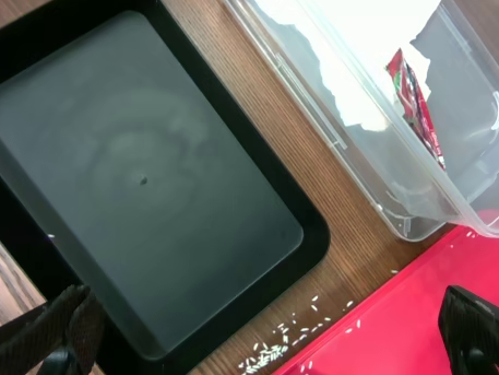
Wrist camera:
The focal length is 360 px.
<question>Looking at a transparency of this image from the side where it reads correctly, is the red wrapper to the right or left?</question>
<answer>Right.</answer>
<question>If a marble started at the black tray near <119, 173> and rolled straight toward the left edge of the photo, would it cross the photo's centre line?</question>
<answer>No.</answer>
